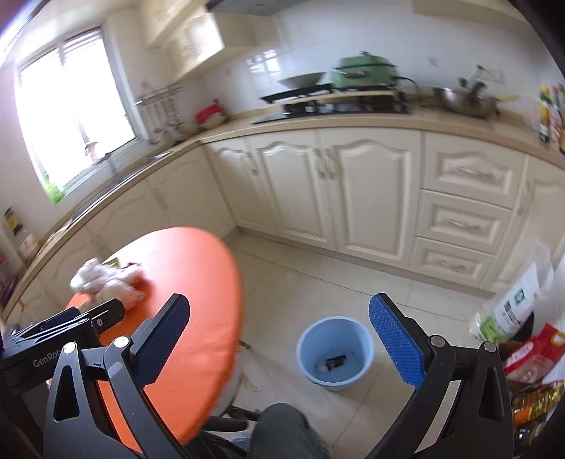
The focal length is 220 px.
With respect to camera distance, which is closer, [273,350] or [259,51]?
[273,350]

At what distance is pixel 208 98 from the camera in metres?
1.54

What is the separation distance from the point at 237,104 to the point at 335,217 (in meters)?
1.19

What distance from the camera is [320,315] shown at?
89.4 centimetres

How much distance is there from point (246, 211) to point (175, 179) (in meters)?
0.47

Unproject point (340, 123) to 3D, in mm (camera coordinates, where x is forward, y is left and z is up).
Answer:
(640, -208, 362)

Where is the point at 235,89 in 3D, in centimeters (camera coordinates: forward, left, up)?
(136.1, 32.1, 107.0)

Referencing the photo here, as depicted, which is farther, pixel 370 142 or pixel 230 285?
pixel 370 142

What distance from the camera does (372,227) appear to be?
83.8 centimetres

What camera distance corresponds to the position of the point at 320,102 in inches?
29.95

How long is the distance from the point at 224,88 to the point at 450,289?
196.1 cm

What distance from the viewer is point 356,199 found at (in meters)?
0.80

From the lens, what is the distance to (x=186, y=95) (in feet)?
4.63

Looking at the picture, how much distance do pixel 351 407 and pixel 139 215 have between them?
49.89 inches

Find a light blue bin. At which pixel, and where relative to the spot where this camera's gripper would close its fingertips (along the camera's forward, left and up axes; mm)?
(334, 353), offset (582, -209, -420)

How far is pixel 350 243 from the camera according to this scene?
97.0cm

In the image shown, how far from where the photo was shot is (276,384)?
0.69m

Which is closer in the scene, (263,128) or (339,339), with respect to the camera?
(339,339)

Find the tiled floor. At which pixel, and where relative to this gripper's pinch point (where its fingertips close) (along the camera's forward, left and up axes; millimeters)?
(318, 275), offset (943, -200, -183)
